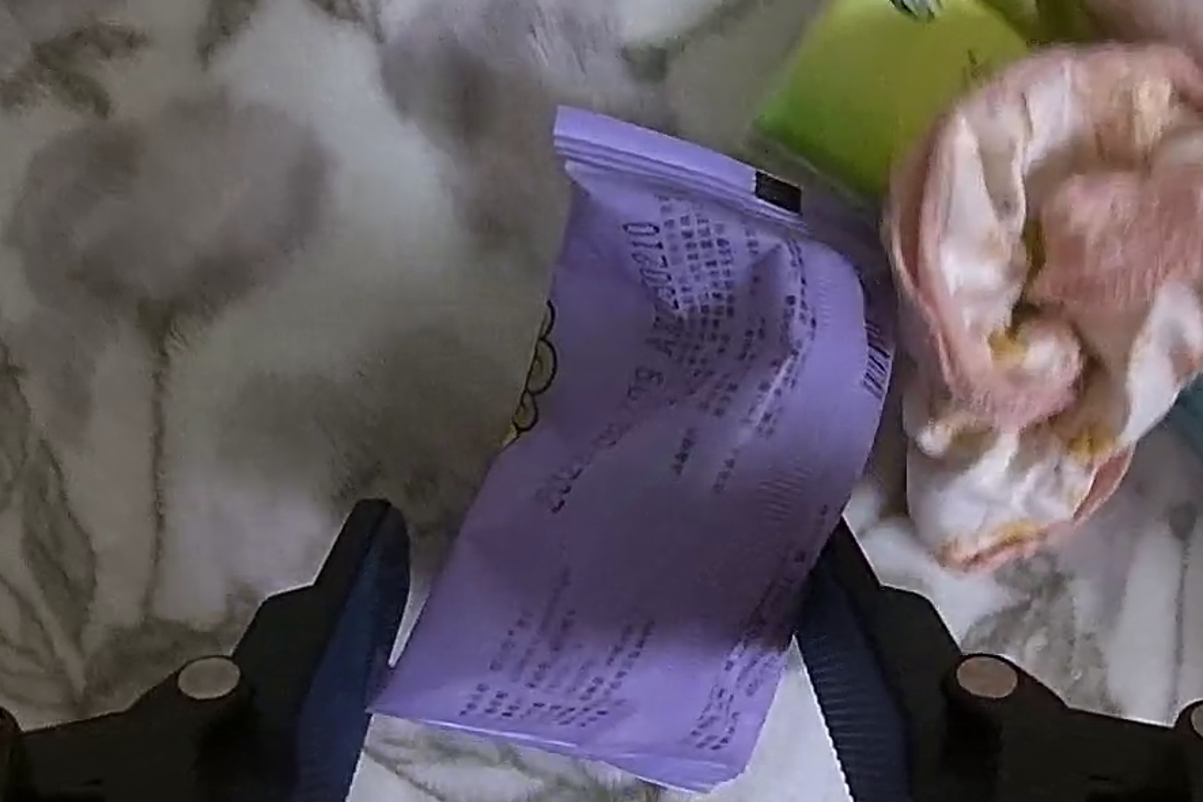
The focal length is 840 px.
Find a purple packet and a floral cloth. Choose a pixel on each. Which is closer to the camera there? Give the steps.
Purple packet: at (617, 594), depth: about 9.9 cm
Floral cloth: at (59, 189), depth: about 14.7 cm
Compare the depths: 9.9 < 14.7
Closer: purple packet
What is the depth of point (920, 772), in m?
0.064
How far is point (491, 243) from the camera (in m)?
0.147
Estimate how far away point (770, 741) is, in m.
0.133
